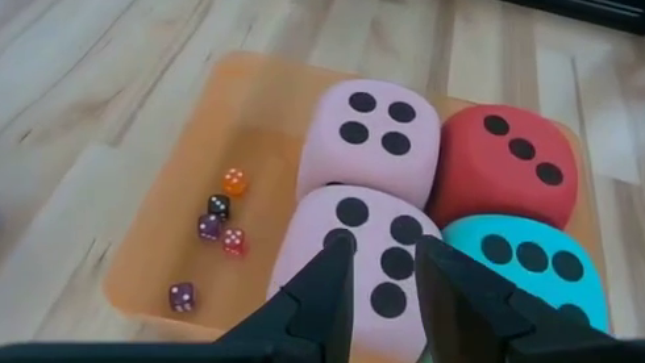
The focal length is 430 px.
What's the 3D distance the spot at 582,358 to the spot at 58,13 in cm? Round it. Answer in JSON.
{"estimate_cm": 48}

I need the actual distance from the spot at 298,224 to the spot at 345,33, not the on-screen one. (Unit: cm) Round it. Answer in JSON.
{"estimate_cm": 27}

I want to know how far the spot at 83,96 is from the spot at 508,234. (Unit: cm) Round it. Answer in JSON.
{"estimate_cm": 33}

